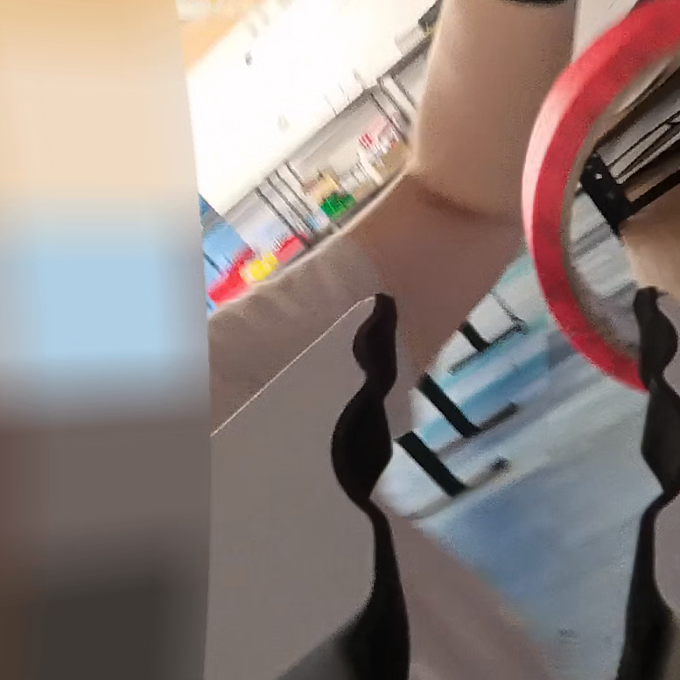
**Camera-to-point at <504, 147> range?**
Somewhere near 15.4 inches.

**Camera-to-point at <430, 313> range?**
Somewhere near 16.8 inches.

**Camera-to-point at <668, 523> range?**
Somewhere near 2.9 inches.

